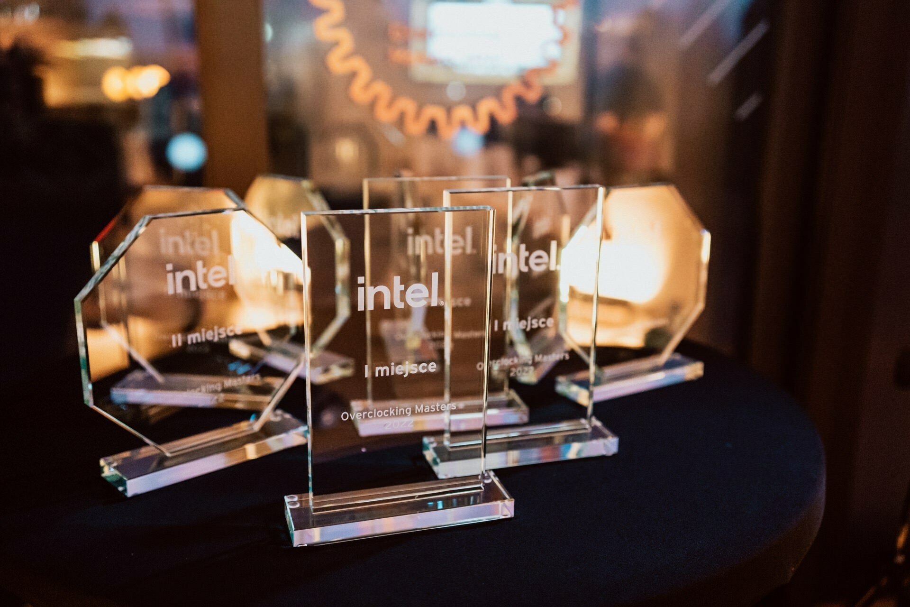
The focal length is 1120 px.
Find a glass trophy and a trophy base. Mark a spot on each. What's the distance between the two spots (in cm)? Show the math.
Glass trophy: pixel (386, 379), depth ≈ 65.3 cm
Trophy base: pixel (396, 510), depth ≈ 62.8 cm
Difference across the image ≈ 7.2 cm
Depth difference = 65.3 - 62.8 = 2.5 cm
Straight-line distance = √(difference across the image² + depth difference²) = √(7.2² + 2.5²) = 7.6 cm
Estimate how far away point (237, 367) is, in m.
0.736
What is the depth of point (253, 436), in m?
0.718
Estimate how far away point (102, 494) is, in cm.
65.5
